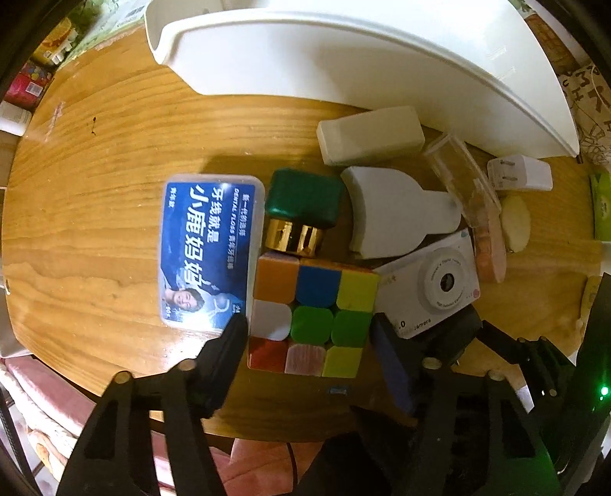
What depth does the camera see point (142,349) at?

139 millimeters.

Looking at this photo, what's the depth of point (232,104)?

136 millimeters.

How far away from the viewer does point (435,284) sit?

130 millimeters.

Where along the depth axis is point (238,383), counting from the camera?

145 millimeters.

